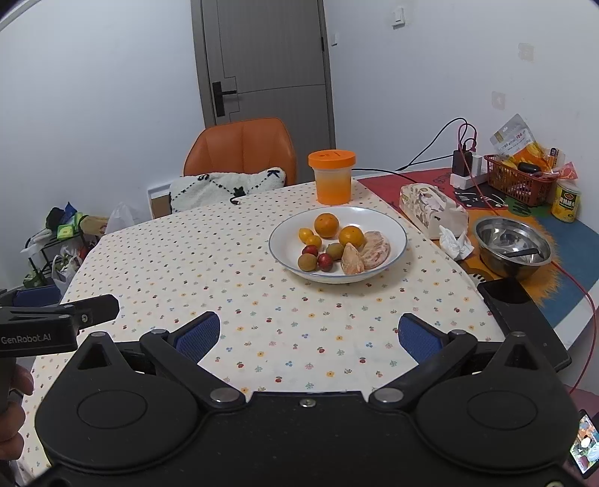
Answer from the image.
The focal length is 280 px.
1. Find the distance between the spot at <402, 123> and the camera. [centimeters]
115.6
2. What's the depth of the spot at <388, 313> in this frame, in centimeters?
32.3
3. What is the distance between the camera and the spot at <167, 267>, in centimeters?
45.3
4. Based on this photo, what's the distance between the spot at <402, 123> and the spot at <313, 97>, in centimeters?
82.4
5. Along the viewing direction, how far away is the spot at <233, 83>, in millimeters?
1512
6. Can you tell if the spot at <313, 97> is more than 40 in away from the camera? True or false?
true
